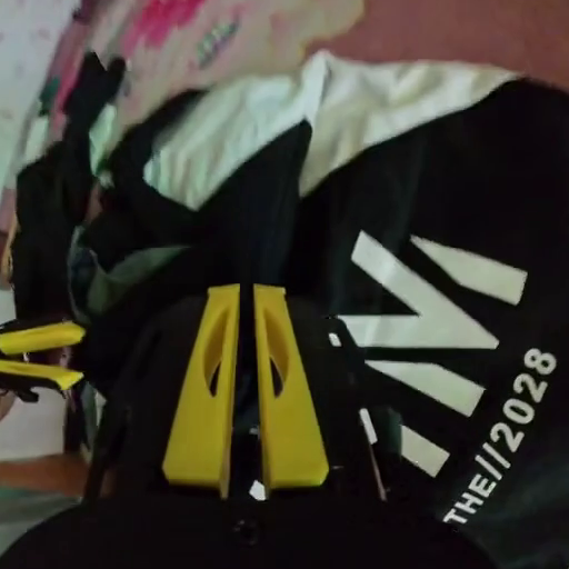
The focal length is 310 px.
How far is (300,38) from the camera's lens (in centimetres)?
29.8

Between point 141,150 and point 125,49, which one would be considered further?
point 125,49

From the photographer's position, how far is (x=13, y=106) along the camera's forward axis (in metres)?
1.063

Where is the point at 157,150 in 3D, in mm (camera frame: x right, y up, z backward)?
(-151, 165, -339)

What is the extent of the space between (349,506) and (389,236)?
0.179 m

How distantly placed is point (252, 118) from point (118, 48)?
84.1cm

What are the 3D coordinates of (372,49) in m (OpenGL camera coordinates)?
(0.092, 0.223, -0.247)

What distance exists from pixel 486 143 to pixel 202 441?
225mm

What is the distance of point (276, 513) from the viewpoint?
0.155ft

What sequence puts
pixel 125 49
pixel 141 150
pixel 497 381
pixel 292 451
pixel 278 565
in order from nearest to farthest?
pixel 278 565, pixel 292 451, pixel 497 381, pixel 141 150, pixel 125 49

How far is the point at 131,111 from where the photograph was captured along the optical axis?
51.5 cm

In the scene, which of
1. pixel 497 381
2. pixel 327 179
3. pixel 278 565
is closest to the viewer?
pixel 278 565

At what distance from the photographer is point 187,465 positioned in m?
0.058

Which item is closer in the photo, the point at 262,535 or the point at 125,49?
the point at 262,535

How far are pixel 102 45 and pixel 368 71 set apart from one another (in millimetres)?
1161

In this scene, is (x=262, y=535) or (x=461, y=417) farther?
(x=461, y=417)

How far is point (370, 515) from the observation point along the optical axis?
48 mm

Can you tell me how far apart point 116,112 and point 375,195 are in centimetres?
63.9

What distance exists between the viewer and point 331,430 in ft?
0.225

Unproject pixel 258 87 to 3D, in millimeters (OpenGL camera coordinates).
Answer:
(-18, 172, -242)

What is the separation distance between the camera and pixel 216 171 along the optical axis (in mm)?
264

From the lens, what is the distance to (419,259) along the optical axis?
7.59 inches
